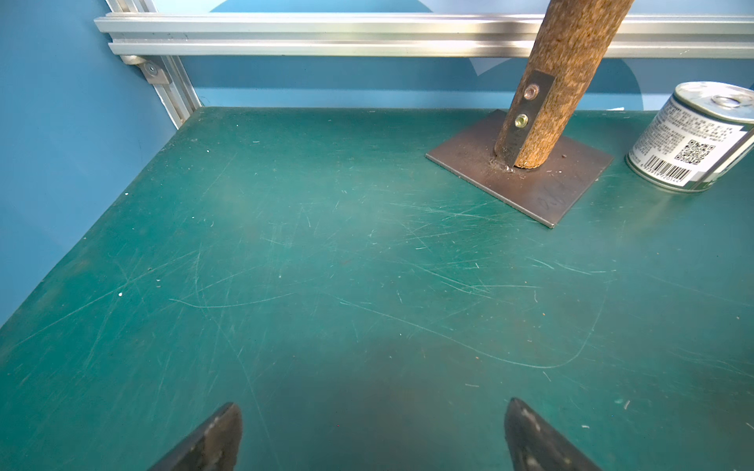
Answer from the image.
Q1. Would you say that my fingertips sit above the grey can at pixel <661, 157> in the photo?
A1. No.

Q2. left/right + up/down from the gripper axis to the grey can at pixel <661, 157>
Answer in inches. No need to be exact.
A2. Move 11 inches to the right and 2 inches up.

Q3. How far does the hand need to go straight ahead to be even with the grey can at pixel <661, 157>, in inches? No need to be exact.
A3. Around 8 inches to go.

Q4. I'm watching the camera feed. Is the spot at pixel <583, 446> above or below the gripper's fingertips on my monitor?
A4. The spot at pixel <583, 446> appears below the gripper's fingertips in the image.

